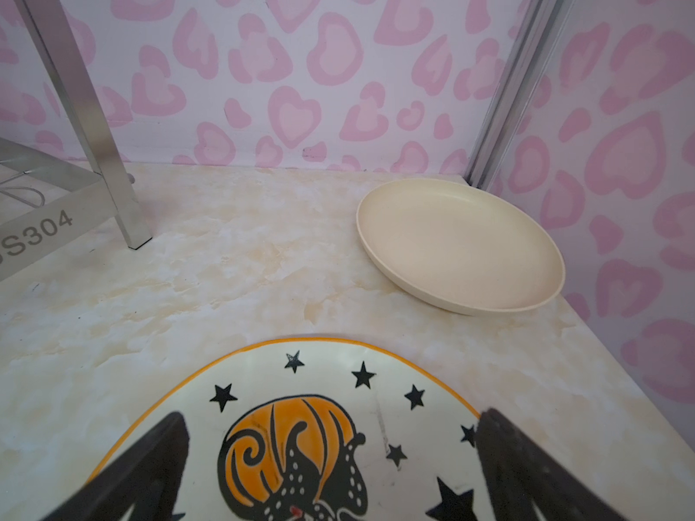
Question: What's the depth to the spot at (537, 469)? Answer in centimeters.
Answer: 6.8 centimeters

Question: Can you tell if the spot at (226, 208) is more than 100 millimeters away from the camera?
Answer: yep

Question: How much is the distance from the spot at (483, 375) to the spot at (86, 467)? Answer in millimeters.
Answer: 247 millimeters

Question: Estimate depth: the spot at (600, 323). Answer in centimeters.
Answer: 32.2 centimeters

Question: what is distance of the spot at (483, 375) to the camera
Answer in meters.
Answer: 0.216 meters

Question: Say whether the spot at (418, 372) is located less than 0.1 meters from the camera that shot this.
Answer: nope

